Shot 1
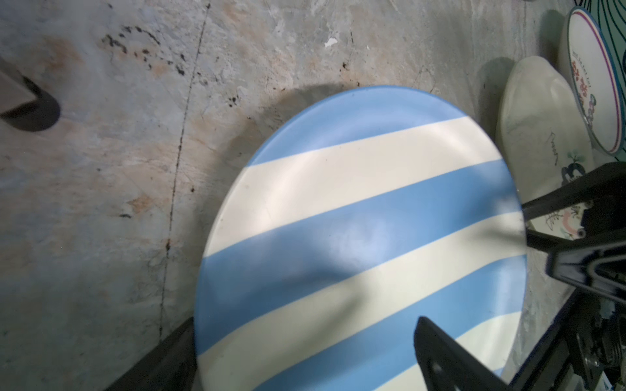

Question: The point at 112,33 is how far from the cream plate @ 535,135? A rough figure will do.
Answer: 15 inches.

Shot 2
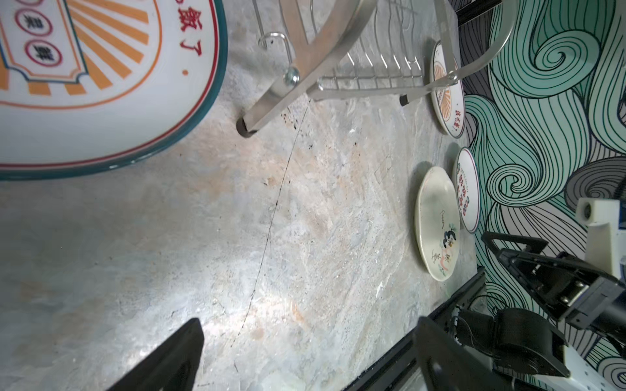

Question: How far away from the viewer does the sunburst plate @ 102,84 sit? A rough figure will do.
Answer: 5 inches.

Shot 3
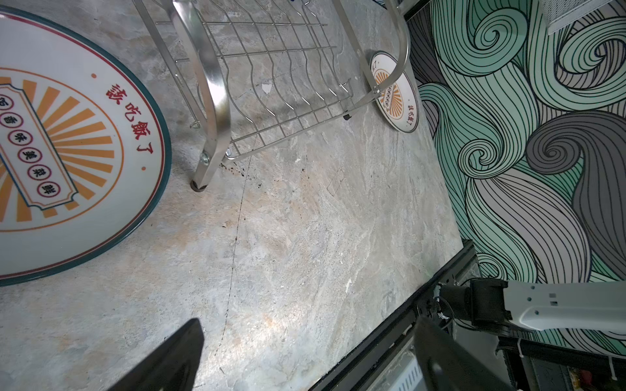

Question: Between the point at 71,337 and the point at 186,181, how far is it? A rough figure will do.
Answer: 6 inches.

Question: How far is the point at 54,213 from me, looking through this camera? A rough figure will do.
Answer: 7 inches.

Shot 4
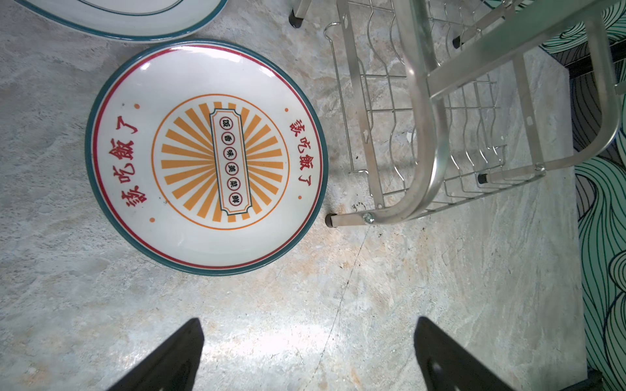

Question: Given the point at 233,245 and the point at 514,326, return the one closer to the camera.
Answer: The point at 233,245.

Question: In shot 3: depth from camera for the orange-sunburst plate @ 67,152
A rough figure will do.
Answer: 8 inches.

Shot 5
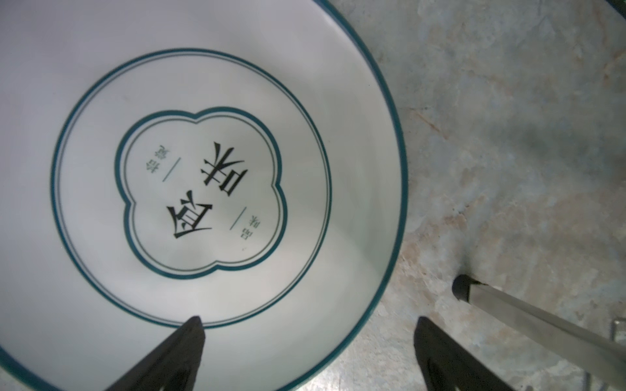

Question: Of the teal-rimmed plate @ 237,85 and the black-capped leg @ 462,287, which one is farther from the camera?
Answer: The black-capped leg.

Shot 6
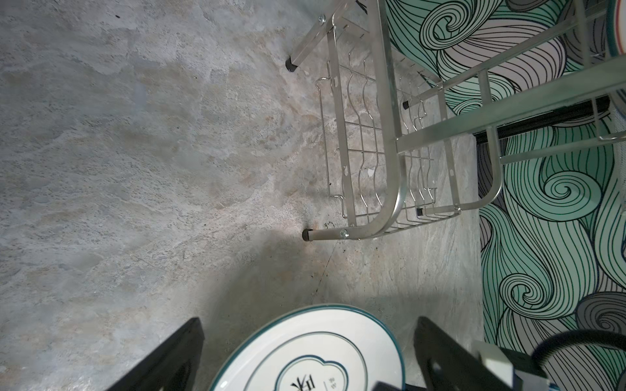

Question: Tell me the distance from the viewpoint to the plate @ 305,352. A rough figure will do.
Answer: 8 inches.

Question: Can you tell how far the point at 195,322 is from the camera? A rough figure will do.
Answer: 4 inches.

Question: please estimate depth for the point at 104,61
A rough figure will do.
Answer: 8 inches.

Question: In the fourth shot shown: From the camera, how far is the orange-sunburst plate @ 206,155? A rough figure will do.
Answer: 8 inches.

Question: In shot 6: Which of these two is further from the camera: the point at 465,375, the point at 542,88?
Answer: The point at 542,88.

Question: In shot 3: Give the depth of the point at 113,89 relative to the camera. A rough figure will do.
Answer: 8 inches.

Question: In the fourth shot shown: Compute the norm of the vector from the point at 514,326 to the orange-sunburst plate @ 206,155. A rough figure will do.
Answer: 22 inches.

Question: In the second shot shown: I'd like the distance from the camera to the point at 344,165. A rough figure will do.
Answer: 11 inches.

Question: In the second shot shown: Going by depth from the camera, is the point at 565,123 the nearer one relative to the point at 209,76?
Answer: No.

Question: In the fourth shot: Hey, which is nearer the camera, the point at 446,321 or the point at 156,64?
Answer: The point at 156,64.

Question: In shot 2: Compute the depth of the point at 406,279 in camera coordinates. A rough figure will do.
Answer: 14 inches.

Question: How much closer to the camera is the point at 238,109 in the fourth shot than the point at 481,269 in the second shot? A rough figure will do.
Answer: 17 inches.

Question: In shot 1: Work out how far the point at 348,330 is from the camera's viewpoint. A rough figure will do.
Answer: 5 inches.

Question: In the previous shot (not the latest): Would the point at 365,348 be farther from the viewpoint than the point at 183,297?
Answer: Yes.

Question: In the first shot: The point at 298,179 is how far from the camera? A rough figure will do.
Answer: 4 inches.

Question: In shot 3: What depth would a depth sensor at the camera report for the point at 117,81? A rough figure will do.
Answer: 8 inches.

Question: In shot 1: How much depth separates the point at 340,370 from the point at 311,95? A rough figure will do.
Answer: 1 inch.

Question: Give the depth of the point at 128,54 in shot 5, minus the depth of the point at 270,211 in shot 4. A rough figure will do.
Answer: -5 inches.

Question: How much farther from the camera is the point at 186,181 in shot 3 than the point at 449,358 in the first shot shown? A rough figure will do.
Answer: 7 inches.

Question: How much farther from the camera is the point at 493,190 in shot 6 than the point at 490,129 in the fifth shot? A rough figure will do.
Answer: 9 inches.

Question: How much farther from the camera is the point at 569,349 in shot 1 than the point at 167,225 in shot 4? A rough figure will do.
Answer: 2 inches.

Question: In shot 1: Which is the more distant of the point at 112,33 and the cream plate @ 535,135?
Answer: The cream plate @ 535,135.

